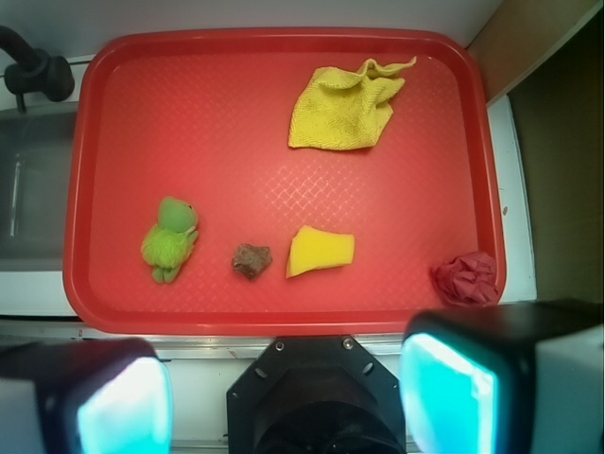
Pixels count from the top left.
Tell me the distance between the camera and point (375, 258). I'd estimate 12.1 inches.
Give a pixel on the green animal, and its distance along the optical axis in inches. (168, 241), 11.1 inches
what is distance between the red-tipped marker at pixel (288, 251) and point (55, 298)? I don't see the red-tipped marker anywhere in the frame.
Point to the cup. This photo doesn't show any cup.
